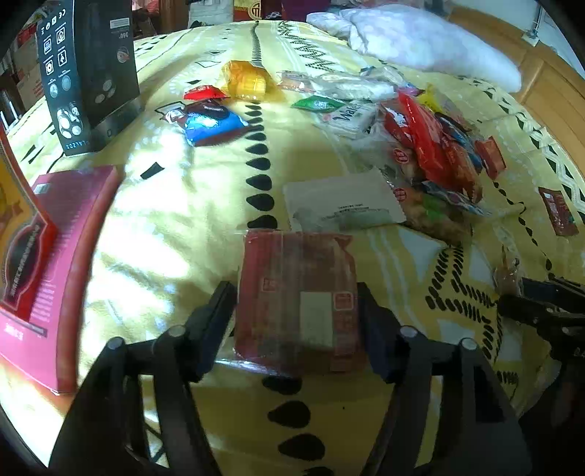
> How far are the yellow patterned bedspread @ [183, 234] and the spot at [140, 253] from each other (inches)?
1.2
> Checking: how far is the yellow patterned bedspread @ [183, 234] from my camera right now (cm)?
12.7
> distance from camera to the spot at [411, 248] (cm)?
13.8
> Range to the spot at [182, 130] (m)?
0.179
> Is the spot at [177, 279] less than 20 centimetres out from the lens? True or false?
True
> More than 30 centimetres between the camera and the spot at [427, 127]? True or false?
False
